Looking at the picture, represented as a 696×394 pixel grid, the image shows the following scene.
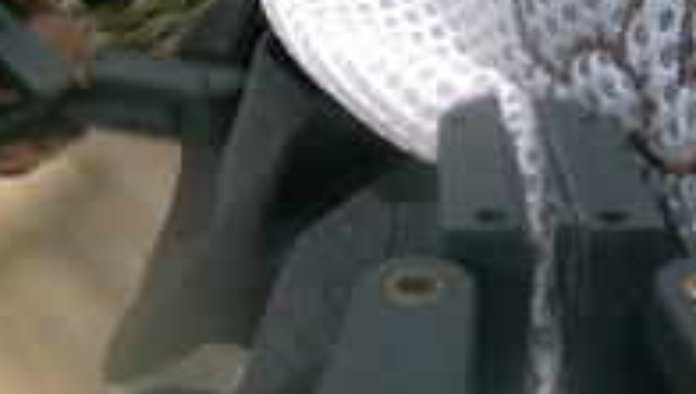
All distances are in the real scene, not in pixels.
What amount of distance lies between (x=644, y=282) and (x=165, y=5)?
30.5 cm

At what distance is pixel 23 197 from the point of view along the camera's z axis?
348 millimetres

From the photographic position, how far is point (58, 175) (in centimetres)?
34.8

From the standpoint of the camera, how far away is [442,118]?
0.10m

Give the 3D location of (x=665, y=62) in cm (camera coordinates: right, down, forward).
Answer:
(3.9, -1.6, 8.9)

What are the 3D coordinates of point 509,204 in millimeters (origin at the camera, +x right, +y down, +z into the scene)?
(17, 1, 81)

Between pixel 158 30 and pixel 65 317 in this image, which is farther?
pixel 158 30

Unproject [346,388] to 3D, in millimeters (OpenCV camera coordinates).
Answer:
(0, 14, 60)

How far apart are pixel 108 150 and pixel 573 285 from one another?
295 mm

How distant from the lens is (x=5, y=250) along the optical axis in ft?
1.08

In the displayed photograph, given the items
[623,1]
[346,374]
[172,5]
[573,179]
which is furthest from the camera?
[172,5]

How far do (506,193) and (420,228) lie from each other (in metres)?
0.01

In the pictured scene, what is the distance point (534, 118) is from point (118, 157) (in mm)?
263

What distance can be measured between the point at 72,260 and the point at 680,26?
260mm

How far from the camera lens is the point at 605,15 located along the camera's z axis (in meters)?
0.10

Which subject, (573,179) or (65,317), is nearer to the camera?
(573,179)

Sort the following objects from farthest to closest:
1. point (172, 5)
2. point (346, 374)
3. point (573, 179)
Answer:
point (172, 5) > point (573, 179) > point (346, 374)

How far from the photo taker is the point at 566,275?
8.2cm

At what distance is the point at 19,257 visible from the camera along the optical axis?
0.32 metres

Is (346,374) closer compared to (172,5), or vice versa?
(346,374)

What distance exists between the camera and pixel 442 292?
0.228 ft

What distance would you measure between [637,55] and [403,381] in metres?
0.05

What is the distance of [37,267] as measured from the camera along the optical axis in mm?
316
